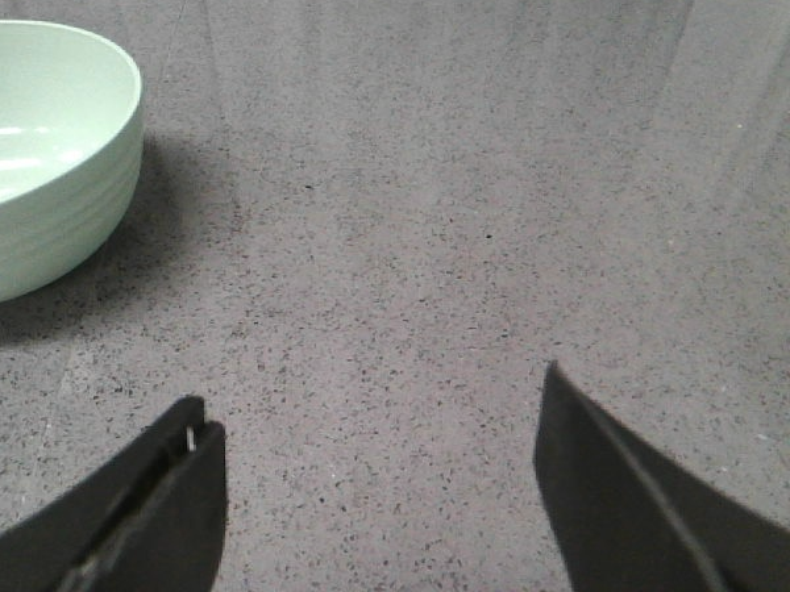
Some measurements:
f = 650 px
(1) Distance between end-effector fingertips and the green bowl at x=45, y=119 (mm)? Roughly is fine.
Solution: About 387 mm.
